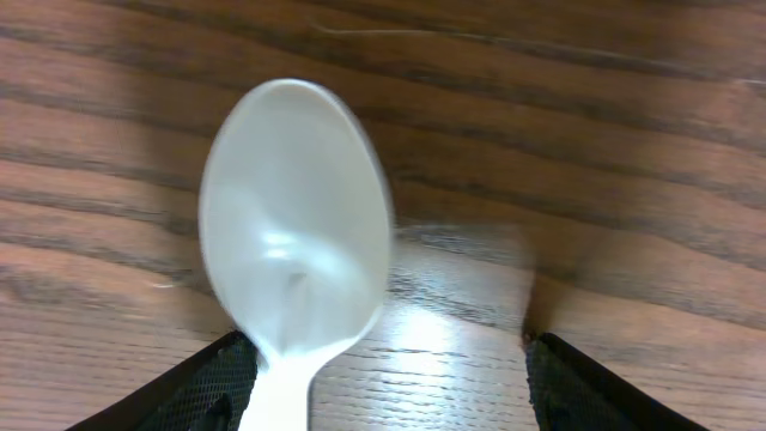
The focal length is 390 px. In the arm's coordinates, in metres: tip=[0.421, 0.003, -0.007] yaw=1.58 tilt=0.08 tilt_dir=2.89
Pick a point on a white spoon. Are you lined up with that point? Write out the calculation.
White spoon: pixel (296, 220)
Spot straight below the gripper: (381, 347)
Gap right in the image ≈ -0.018 m
Gap up in the image ≈ 0.035 m
Image right, in the arm's axes = (cos(yaw), sin(yaw)) = (cos(1.58), sin(1.58)) = (-0.009, 1.000)
Image up, in the arm's axes = (-sin(yaw), cos(yaw)) = (-1.000, -0.009)
Move = gap right × image right + gap up × image up = -0.018 × (-0.009, 1.000) + 0.035 × (-1.000, -0.009) = (-0.035, -0.018) m
Target = tip + move = (0.421, 0.003) + (-0.035, -0.018) = (0.386, -0.015) m
Length of the move = √((-0.035)² + (-0.018)²) = 0.039 m
Lined up (within 0.02 m)? 0.039 ≥ 0.02, so no
